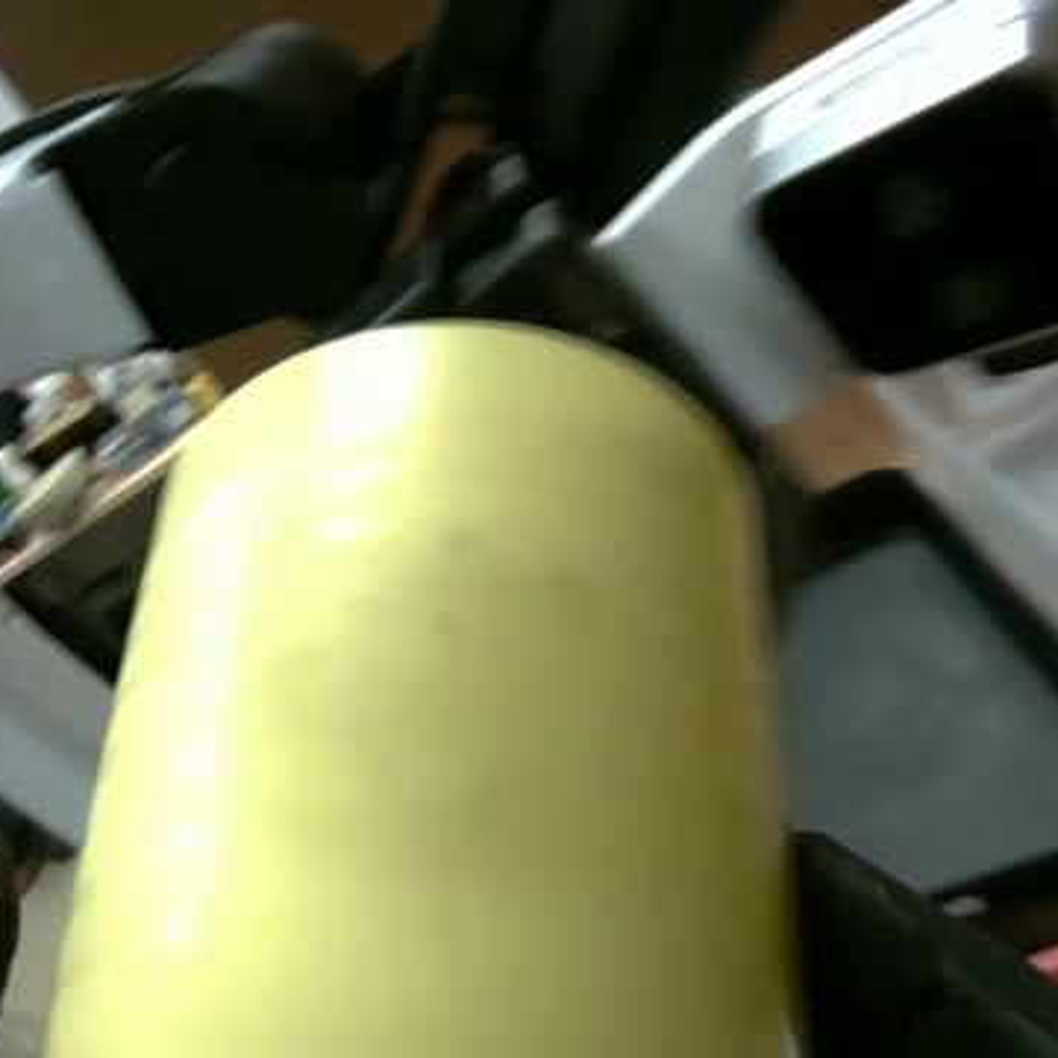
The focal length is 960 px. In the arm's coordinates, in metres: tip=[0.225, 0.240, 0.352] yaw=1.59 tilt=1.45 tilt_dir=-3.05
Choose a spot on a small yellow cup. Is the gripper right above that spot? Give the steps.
Small yellow cup: at (433, 677)
Going straight down, the gripper lands at: (391, 876)
Error right in the image ≈ 0.016 m
Error up in the image ≈ 0.001 m
Image right, in the arm's axes = (cos(yaw), sin(yaw)) = (cos(1.59), sin(1.59)) = (-0.019, 1.000)
Image up, in the arm's axes = (-sin(yaw), cos(yaw)) = (-1.000, -0.019)
Move = error right × image right + error up × image up = 0.016 × (-0.019, 1.000) + 0.001 × (-1.000, -0.019) = (-0.001, 0.016) m
New position = tip + move = (0.225, 0.240) + (-0.001, 0.016) = (0.224, 0.256) m
Distance to move = √((-0.001)² + 0.016²) = 0.016 m
Lined up (within 0.02 m)? 0.016 < 0.02, so yes
